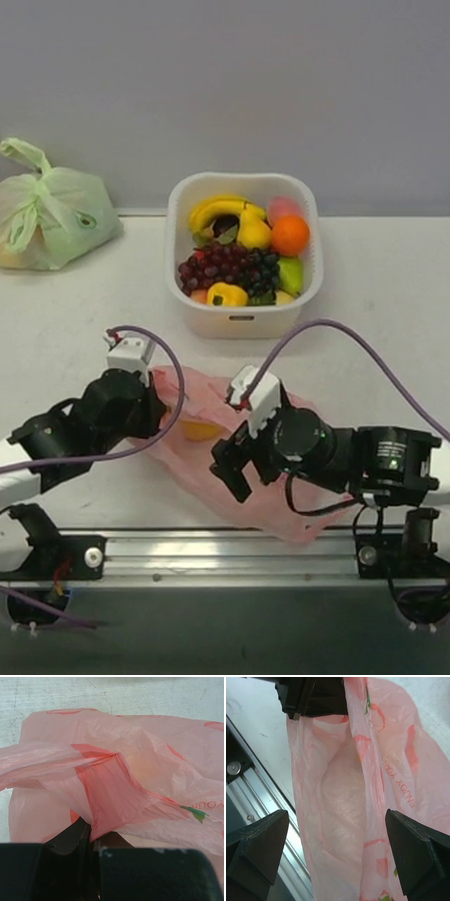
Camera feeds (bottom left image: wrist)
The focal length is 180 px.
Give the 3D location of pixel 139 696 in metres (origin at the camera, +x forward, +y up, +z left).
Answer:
(0.287, 0.143, -0.043)

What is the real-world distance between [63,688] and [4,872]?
27.2 centimetres

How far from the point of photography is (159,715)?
0.297 meters

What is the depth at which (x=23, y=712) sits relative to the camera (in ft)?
0.756

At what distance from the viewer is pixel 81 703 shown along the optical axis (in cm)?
25.6

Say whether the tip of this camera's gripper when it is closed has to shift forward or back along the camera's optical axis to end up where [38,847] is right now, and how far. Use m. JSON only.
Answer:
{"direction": "back", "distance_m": 0.116}

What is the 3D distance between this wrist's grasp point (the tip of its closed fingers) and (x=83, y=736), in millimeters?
100

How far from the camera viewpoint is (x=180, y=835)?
0.362 ft

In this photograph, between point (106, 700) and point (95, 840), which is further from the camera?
point (106, 700)

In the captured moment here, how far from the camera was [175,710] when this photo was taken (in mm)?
308

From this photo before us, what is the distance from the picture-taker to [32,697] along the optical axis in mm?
235

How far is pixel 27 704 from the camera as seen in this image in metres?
0.233

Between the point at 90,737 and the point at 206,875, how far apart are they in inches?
7.83

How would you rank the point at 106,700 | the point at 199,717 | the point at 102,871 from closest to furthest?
1. the point at 102,871
2. the point at 106,700
3. the point at 199,717

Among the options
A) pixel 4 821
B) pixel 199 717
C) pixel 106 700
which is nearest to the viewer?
pixel 4 821

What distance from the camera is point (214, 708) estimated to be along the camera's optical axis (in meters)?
0.335

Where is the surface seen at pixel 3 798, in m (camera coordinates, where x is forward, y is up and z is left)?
(0.219, -0.012, 0.136)

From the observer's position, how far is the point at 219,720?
1.111ft

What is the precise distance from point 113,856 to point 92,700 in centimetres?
27.0

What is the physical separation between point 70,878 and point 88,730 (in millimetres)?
185

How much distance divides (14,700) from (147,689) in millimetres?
197

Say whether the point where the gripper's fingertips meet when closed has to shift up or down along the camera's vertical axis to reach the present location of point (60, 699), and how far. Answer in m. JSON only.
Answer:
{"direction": "up", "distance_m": 0.141}

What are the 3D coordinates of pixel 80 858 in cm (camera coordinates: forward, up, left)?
(6.0, -2.3, 1.1)

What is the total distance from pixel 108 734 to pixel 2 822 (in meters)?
0.170

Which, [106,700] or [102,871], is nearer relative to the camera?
[102,871]

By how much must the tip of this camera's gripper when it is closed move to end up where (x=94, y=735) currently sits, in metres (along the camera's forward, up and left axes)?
(0.065, 0.081, 0.007)

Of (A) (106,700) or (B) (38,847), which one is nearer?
(B) (38,847)
